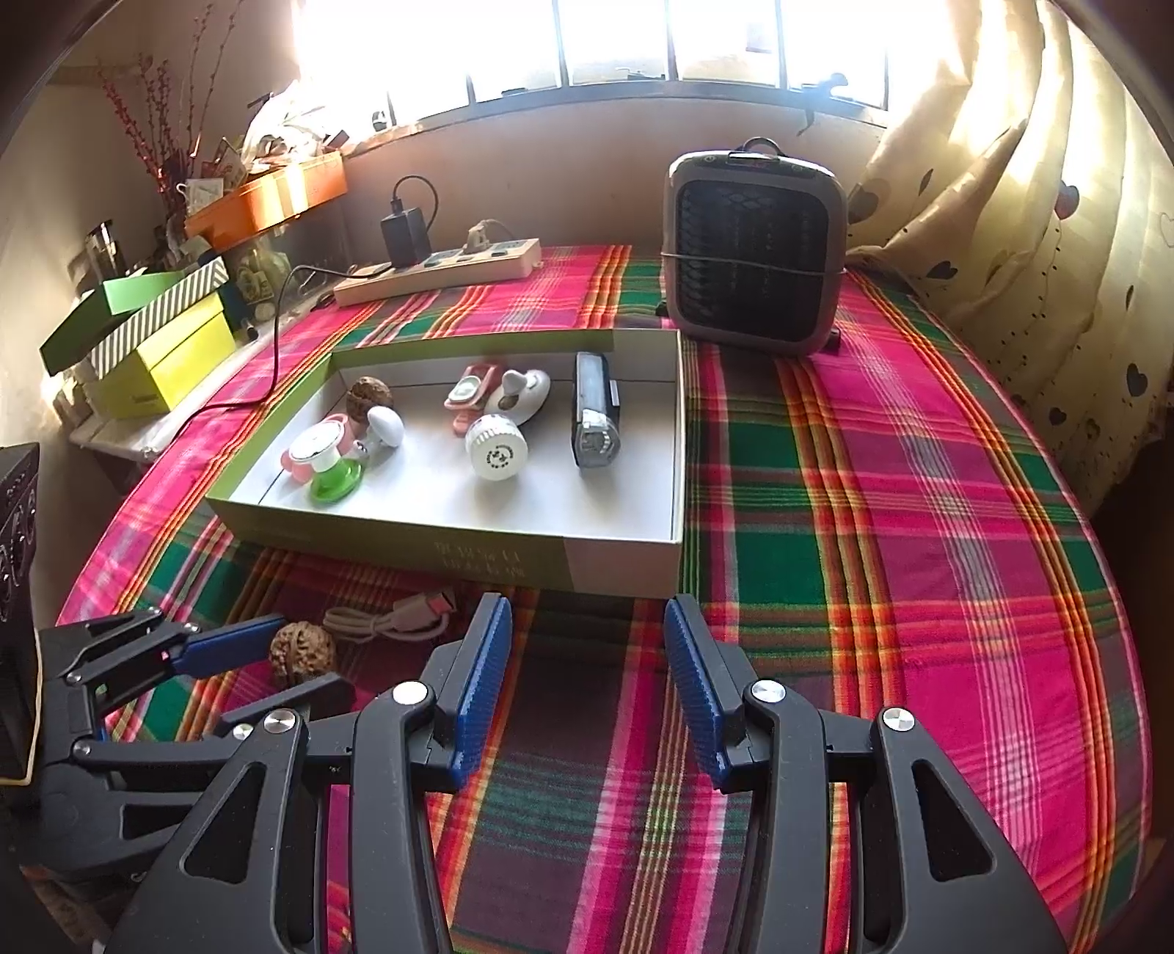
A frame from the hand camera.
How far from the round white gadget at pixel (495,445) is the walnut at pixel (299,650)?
Measured point to point, the walnut at pixel (299,650) and the round white gadget at pixel (495,445) are 12.1 cm apart.
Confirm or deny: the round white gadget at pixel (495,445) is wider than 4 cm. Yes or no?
No.
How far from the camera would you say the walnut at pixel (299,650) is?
The distance between the lens and the walnut at pixel (299,650) is 13.6 cm.
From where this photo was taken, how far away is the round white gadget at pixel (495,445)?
The range from the camera to the round white gadget at pixel (495,445) is 20.0 cm.
